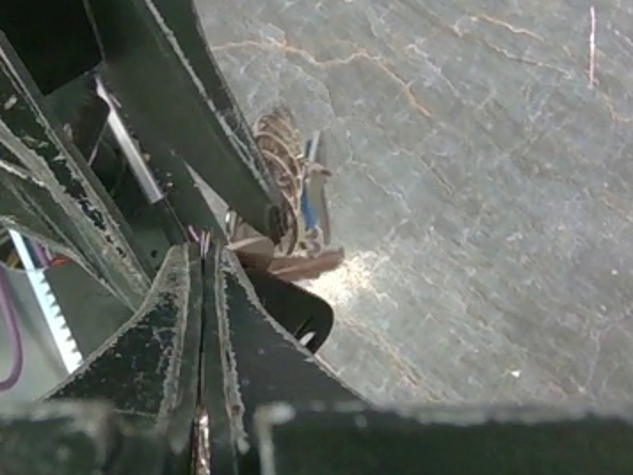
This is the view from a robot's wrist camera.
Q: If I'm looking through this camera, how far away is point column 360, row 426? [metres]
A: Point column 360, row 426 sits about 0.035 m away.
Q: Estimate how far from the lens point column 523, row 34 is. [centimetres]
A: It's about 60.9 cm away.
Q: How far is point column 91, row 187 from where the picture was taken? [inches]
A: Somewhere near 5.8 in.
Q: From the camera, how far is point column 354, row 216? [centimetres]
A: About 58.8 cm from the camera.
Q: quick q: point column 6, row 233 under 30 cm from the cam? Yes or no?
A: no
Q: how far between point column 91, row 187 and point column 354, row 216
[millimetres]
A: My estimate is 447 mm.
